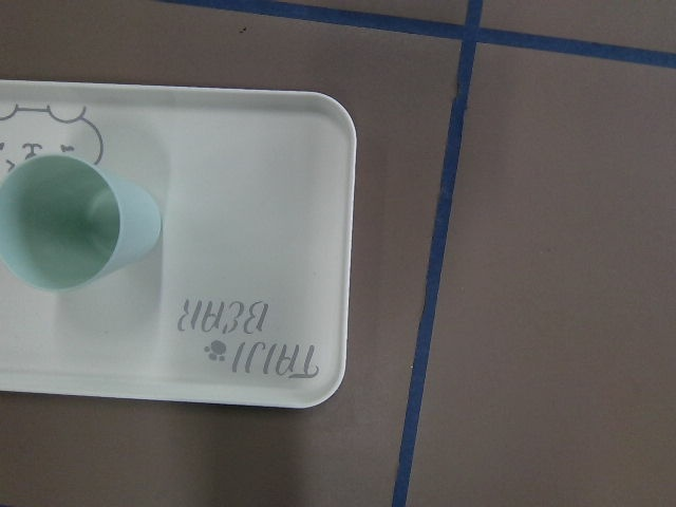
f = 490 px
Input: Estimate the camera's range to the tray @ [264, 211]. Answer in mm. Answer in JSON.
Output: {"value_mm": 352}
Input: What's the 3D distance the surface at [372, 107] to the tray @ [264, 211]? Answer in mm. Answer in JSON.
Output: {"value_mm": 107}
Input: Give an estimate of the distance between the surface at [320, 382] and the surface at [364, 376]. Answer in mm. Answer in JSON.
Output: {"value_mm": 33}
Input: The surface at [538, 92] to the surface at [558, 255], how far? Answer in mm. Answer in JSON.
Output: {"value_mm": 116}
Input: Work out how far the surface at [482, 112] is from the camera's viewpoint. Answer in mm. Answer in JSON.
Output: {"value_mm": 345}
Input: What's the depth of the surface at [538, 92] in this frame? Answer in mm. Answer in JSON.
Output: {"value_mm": 343}
